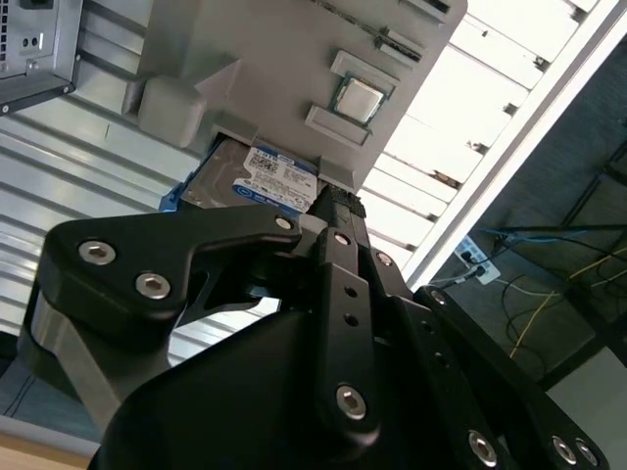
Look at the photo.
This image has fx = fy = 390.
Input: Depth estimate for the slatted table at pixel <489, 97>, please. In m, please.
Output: Around 0.332m.
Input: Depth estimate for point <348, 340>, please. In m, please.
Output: Around 0.080m.
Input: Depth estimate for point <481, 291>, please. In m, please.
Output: Around 1.460m.
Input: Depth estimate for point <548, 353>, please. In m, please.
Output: Around 1.602m.
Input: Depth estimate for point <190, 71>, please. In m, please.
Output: Around 0.322m.
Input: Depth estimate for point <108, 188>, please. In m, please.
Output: Around 0.384m.
